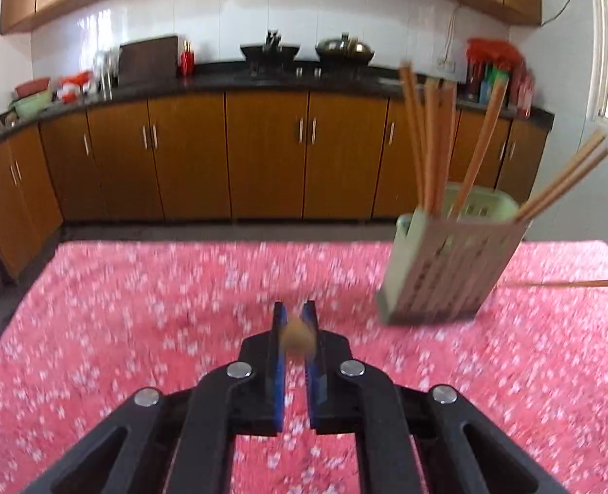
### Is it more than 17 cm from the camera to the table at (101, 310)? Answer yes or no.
yes

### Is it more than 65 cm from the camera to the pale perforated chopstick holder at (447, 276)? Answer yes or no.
no

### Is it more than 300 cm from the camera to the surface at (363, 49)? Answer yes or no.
no

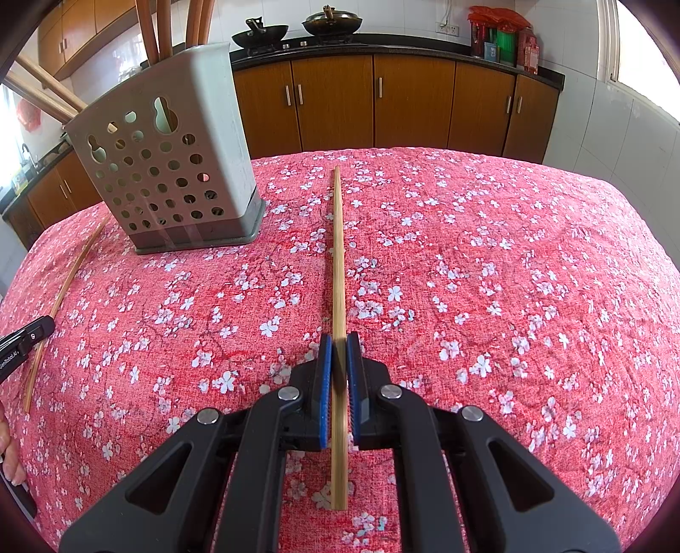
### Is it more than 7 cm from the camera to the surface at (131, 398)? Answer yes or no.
yes

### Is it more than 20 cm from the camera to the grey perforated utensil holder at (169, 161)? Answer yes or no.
no

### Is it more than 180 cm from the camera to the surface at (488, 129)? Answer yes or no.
no

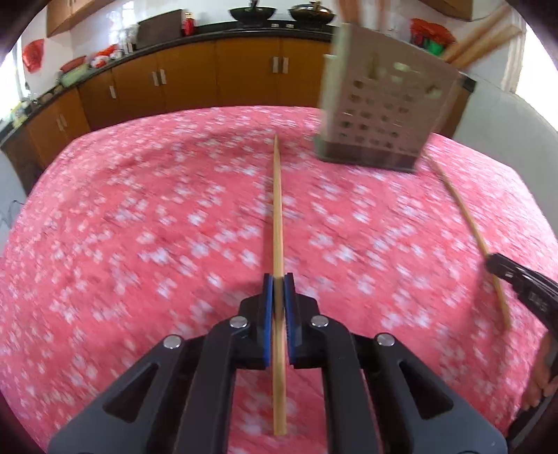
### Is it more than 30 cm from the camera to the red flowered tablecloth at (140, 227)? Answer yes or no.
no

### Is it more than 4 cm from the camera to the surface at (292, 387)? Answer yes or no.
yes

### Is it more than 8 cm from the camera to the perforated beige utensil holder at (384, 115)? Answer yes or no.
yes

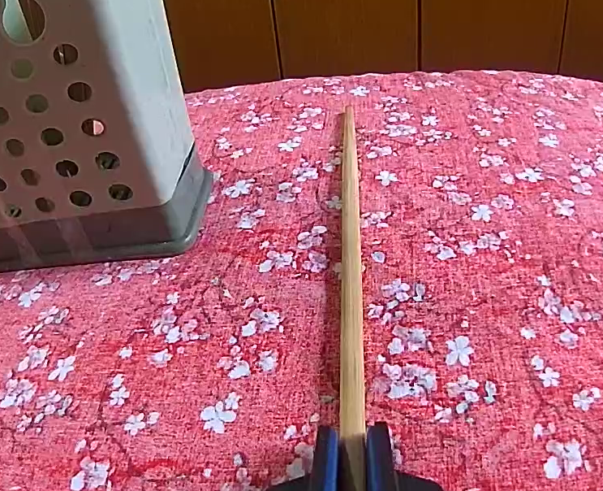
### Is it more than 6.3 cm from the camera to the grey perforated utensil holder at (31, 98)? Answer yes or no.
yes

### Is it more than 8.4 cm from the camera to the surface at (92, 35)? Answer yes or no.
yes

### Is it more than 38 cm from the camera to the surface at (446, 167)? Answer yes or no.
no

